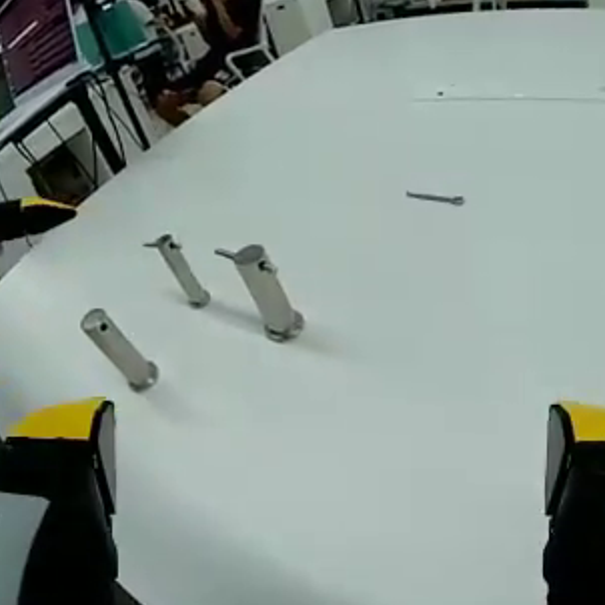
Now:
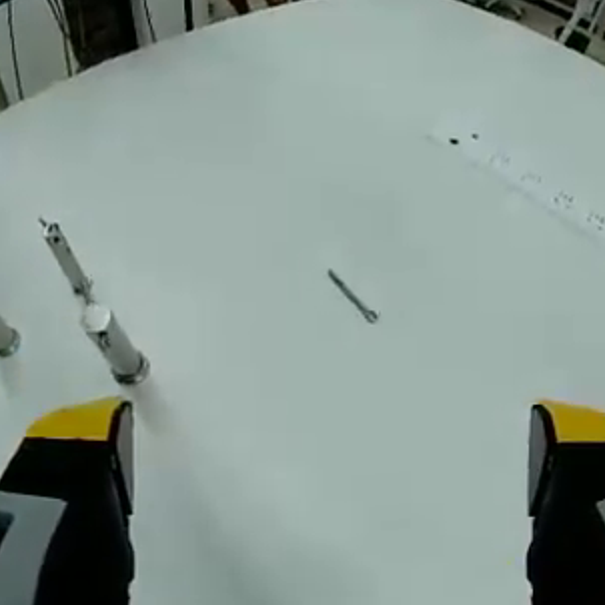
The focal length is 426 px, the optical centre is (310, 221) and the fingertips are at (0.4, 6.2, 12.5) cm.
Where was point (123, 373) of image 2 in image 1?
[280, 330]
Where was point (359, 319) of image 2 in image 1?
[449, 207]
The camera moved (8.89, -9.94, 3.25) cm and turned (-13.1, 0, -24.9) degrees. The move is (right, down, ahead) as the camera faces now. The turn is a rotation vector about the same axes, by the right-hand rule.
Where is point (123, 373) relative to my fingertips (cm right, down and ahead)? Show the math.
In image 1: (280, 330)
Lens distortion: too large to triangulate
Estimated depth ≈ 23.5 cm
Right of the camera ≈ -11.7 cm
Down from the camera ≈ 9.5 cm
Offset = (right, down, depth) − fingertips = (-11.7, 9.5, 23.5) − (0.4, 6.2, 12.5) = (-12.1, 3.3, 11.0) cm
Between the fingers? no
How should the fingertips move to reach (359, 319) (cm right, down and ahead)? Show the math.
In image 1: (449, 207)
Lens distortion: small
Corrected for the turn = (449, 207) rotated by (13.1, 0, 24.9) degrees = (465, 172)
Shift in y = 172 − 319 = -147 px
Pixels from centre = 172 − 221 = -49 px
Depth = (focal length × move down − pixels from centre × move ahead) / shift = (426 × (-9.94) − (-49) × 3.25) / (-147) = (-4234.44 − (-159.25)) / (-147) = -4075.19 / (-147) = 27.7 cm
Right of the camera = (x − centre x) × depth / focal length = (359 − 310) × 27.7 / 426 = 3.2 cm
Down from the camera = (y − centre y) × depth / focal length = (319 − 221) × 27.7 / 426 = 6.4 cm
Offset = (right, down, depth) − fingertips = (3.2, 6.4, 27.7) − (0.4, 6.2, 12.5) = (2.8, 0.2, 15.2) cm
Between the fingers? no
